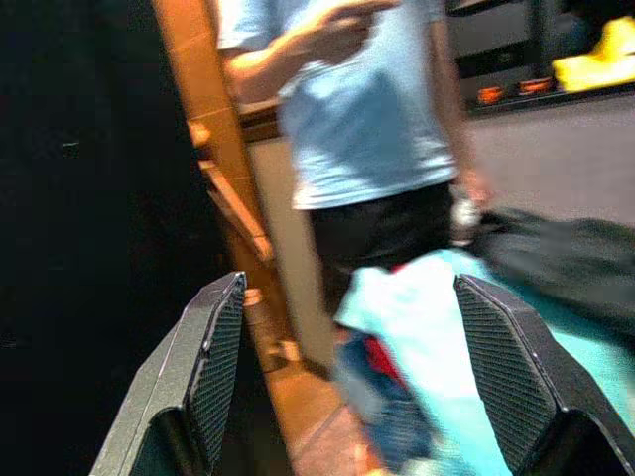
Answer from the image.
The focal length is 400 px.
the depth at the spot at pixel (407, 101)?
681 mm
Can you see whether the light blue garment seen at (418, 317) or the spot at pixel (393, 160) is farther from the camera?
the spot at pixel (393, 160)
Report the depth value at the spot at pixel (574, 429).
69 mm
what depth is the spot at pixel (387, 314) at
367 mm
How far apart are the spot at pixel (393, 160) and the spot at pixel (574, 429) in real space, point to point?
654 mm
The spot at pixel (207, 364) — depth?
80 mm
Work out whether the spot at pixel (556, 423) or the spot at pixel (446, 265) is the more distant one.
the spot at pixel (446, 265)
